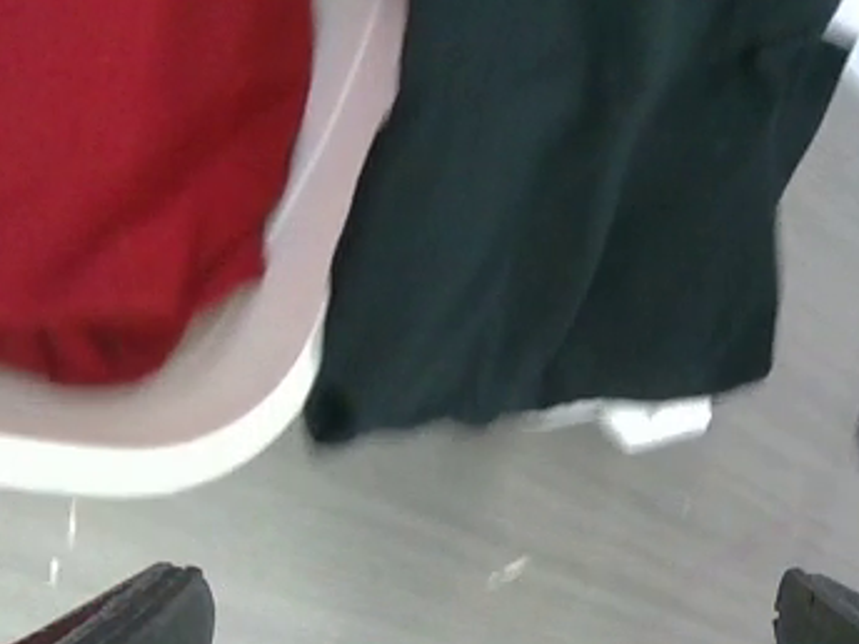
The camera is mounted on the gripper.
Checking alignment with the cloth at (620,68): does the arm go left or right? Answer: right
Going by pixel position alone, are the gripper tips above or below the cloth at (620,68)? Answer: below
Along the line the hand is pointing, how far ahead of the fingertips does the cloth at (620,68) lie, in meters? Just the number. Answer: 0.212
